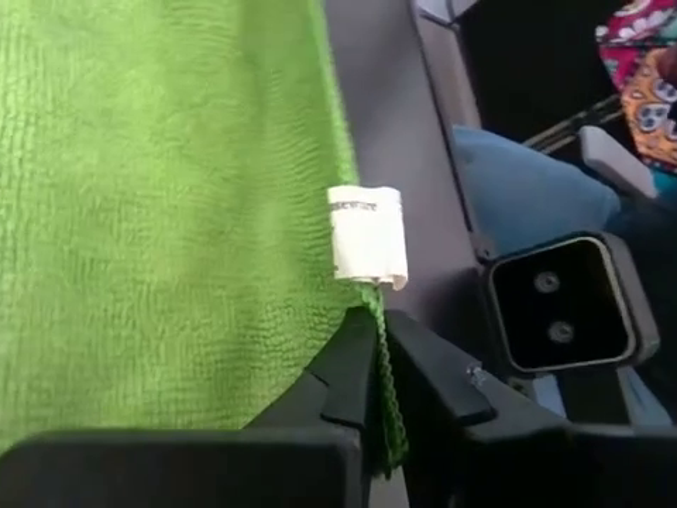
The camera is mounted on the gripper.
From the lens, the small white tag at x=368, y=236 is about 0.10 meters away.
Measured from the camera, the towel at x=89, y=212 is 0.09 meters away.
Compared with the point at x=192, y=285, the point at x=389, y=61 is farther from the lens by 0.08 meters.
